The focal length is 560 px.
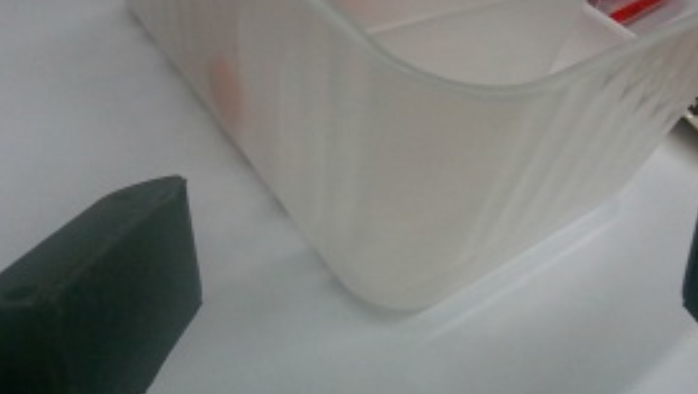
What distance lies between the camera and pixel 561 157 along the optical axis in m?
0.13

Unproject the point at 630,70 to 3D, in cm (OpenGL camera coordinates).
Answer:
(6.2, 2.8, -11.8)

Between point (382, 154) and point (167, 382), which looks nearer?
point (382, 154)

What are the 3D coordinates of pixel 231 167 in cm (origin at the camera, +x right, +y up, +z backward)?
(-4.2, 1.1, -20.8)

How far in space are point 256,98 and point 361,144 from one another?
57 millimetres

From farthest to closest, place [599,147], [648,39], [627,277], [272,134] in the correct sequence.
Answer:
1. [627,277]
2. [272,134]
3. [599,147]
4. [648,39]

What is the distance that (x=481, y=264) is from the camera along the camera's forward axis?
167 mm

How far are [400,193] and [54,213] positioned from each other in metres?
0.12

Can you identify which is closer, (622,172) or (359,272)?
(359,272)

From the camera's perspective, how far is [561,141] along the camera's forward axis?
125 millimetres

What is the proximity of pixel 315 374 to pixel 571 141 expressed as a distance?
9.2cm

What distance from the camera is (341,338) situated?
163 millimetres

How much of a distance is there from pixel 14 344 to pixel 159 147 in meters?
0.15

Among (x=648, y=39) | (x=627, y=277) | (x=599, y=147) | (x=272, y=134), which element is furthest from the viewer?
(x=627, y=277)

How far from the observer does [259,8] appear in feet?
0.44

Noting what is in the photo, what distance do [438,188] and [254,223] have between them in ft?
0.29

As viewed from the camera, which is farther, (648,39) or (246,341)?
(246,341)

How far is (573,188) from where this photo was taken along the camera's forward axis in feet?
0.54

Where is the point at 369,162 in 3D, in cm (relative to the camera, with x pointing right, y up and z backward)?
(0.5, 0.7, -12.2)

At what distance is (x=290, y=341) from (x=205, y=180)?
72mm

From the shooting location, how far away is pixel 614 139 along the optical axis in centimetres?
15.0

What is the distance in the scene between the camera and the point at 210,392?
0.490 feet

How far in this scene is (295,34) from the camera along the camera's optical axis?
0.406ft
